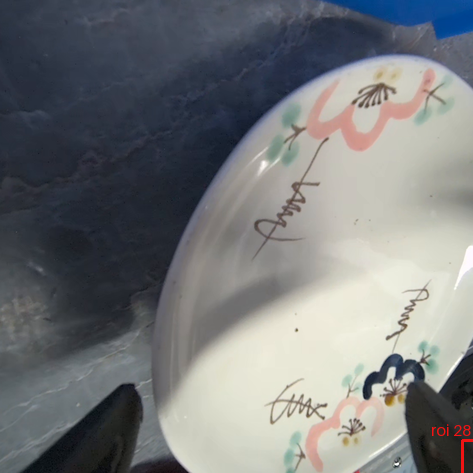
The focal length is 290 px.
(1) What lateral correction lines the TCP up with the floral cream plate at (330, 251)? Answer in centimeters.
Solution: right 3 cm
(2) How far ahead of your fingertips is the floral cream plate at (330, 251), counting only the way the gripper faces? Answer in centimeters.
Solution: 5 cm
